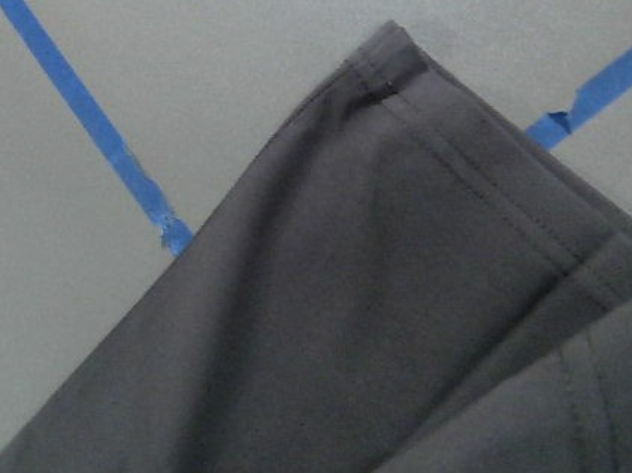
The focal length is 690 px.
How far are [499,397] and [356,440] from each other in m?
0.05

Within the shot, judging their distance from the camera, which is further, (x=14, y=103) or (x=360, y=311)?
(x=14, y=103)

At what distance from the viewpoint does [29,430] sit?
26.0 centimetres

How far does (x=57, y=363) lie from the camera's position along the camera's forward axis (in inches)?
10.23

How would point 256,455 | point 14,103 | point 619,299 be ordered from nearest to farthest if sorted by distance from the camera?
point 619,299 → point 256,455 → point 14,103

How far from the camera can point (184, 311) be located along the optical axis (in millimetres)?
249

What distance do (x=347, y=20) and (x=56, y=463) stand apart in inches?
7.64

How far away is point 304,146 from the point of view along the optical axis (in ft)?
0.80

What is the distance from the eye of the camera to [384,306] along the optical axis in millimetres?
233

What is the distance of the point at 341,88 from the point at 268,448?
12.7cm

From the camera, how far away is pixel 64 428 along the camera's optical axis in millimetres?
256

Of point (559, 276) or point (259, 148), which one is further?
point (259, 148)

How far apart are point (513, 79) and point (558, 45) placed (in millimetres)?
18

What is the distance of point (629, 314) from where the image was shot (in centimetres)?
21.3

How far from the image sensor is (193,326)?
0.25 meters

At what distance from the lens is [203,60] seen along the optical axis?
25.5cm

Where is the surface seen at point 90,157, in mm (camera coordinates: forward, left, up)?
(263, 87, 31)

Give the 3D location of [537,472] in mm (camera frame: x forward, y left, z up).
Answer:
(205, -64, -68)

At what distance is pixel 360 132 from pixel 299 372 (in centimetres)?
8.5

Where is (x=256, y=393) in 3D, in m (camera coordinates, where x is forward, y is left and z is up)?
(0.241, 0.021, -0.054)

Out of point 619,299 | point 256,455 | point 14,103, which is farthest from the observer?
point 14,103

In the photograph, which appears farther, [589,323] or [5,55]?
[5,55]

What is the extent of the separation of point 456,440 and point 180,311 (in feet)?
0.34
